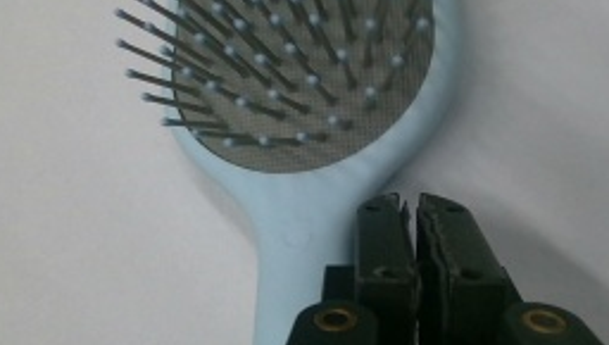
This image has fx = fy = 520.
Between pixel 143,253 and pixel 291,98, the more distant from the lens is pixel 143,253.
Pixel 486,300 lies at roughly 6.8cm from the camera.
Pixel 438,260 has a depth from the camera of 7.6cm.
